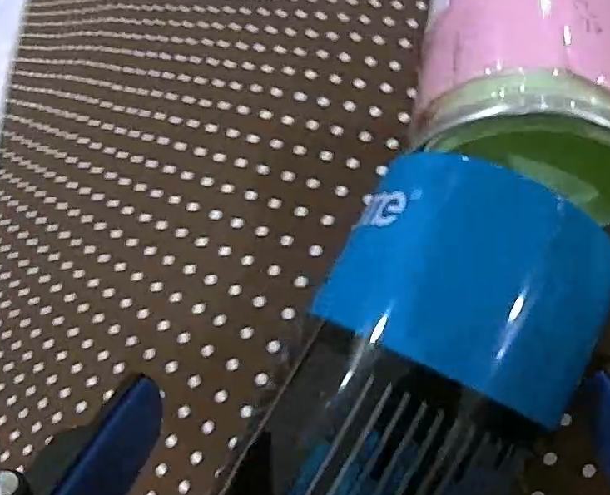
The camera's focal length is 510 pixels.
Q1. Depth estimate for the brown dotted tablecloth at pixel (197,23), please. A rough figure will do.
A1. 23 cm.

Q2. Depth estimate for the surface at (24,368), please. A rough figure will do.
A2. 18 cm.

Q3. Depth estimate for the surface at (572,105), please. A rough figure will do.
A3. 9 cm.

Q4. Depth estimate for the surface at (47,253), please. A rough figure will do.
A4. 20 cm.

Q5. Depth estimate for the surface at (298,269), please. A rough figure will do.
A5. 15 cm.

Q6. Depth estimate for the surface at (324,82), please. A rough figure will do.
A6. 18 cm.

